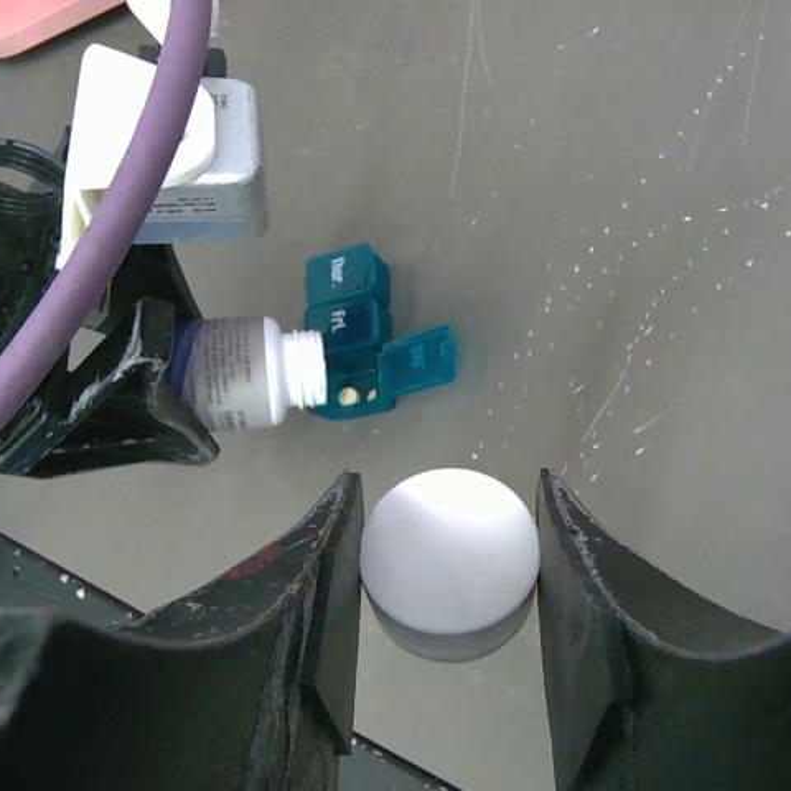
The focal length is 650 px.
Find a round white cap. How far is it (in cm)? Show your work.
Location: (450, 552)
Opposite edges: (449, 468), (449, 661)
Size in the image = 661 − 468 = 193 px
True size ≈ 4.1 cm
Distance = focal length × true size / size in the image = 650 × 4.1 / 193 = 13.8 cm
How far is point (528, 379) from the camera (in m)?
0.306
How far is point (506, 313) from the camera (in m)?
0.320
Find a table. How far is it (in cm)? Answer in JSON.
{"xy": [739, 330], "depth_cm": 28.0}
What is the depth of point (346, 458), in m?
0.327
